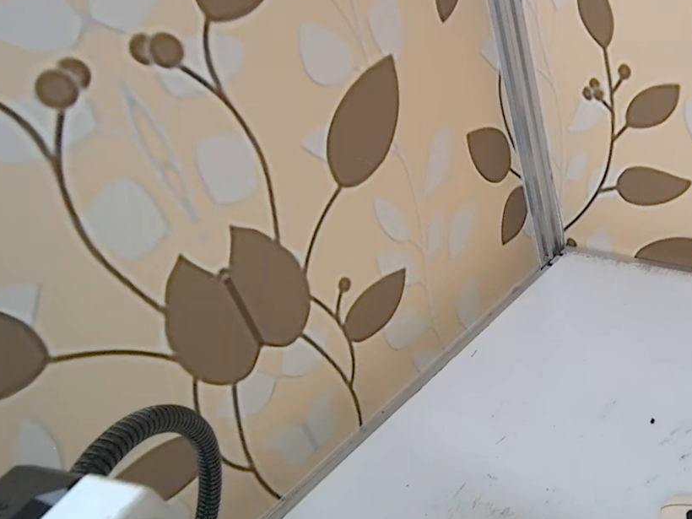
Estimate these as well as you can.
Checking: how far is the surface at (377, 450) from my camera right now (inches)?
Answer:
about 24.7 inches
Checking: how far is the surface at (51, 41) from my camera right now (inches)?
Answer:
about 20.5 inches
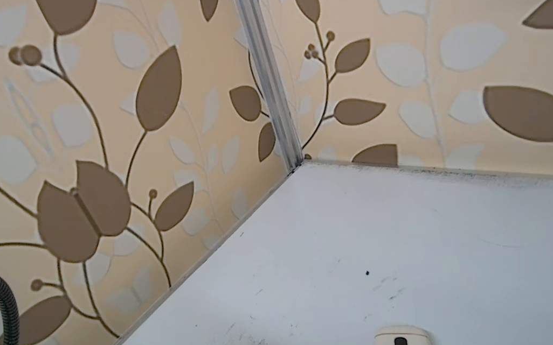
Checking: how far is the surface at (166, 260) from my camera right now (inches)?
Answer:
about 26.2 inches
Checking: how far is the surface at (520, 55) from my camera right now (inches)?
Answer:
about 22.2 inches
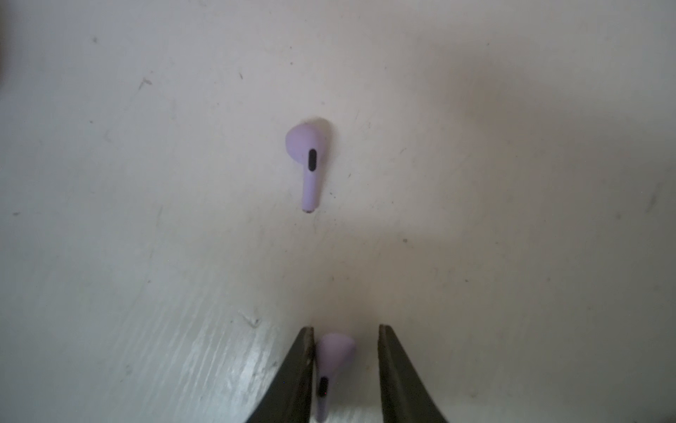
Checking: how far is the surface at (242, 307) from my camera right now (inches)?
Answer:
about 3.8 inches
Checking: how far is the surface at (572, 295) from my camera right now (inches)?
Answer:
about 4.1 inches
